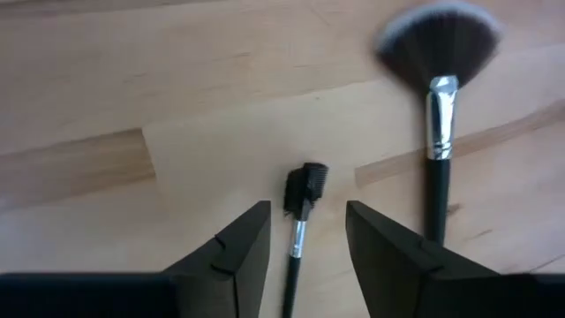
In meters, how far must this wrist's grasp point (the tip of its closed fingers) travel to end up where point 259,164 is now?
0.040

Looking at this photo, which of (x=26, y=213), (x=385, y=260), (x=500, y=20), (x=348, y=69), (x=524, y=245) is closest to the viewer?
(x=385, y=260)

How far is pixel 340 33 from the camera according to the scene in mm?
137

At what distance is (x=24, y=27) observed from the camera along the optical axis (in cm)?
9.9

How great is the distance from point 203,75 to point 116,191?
6.1 cm

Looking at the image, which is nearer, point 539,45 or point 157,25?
point 157,25

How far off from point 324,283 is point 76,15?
17.1 cm

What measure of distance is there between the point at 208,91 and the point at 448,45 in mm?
127

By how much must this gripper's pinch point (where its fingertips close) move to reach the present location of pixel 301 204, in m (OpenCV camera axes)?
(-0.002, 0.002, 0.033)

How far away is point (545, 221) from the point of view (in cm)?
22.5

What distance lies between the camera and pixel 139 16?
0.359 feet

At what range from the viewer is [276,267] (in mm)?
153

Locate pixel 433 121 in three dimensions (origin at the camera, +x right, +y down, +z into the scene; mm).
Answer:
(83, -23, 159)

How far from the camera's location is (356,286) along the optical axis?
0.571 feet

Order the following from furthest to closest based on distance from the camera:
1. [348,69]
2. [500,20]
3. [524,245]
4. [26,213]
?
[524,245], [500,20], [348,69], [26,213]

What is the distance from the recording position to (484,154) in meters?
0.187

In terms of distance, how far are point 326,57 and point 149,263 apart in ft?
0.417

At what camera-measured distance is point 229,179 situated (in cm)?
13.5

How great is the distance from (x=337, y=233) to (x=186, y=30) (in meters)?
0.125

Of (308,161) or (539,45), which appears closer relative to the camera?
(308,161)

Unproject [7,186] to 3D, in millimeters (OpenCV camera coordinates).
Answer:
(-105, 9, 107)

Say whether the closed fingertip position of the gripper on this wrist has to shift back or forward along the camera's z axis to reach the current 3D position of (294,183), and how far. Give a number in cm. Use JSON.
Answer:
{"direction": "forward", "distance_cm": 3.1}

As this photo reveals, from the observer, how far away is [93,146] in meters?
0.113

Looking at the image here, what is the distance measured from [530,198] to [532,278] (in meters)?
0.234

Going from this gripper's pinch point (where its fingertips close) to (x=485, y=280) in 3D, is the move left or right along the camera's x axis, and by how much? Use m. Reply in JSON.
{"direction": "right", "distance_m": 0.021}

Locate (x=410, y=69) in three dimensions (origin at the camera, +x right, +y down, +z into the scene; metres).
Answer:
(0.067, -0.049, 0.151)
